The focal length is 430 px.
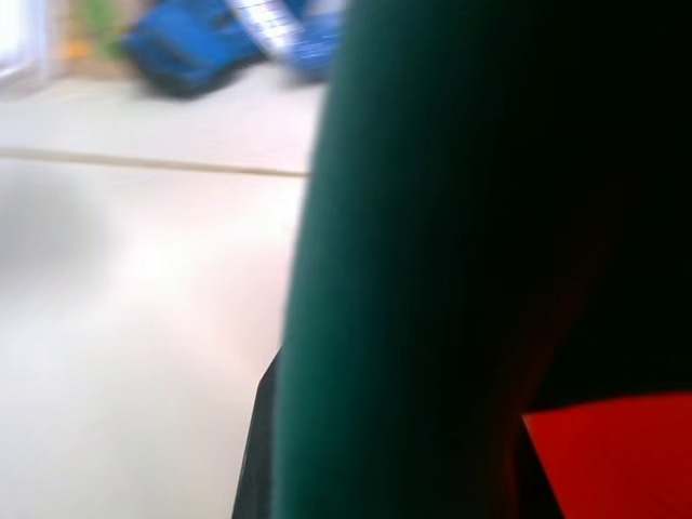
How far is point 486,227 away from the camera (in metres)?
0.054

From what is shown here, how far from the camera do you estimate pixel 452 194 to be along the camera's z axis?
0.165ft

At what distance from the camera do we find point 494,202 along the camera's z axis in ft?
0.175

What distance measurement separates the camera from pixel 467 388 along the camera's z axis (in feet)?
0.204

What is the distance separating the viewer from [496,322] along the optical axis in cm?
6.1

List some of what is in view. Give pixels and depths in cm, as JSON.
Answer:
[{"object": "teal fabric", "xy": [431, 270], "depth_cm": 5.2}]

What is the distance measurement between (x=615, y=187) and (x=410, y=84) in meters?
0.032

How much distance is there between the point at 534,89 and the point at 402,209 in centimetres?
2.1

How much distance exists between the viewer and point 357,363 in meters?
0.052

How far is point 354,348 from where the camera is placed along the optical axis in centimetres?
5.2

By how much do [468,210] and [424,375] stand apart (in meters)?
0.022

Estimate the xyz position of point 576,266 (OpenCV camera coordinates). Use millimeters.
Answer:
(35, 1, 63)

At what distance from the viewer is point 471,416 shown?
6.4 centimetres

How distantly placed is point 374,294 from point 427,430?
22mm

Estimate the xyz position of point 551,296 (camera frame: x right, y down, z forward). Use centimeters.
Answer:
(3.2, 0.6, 6.4)
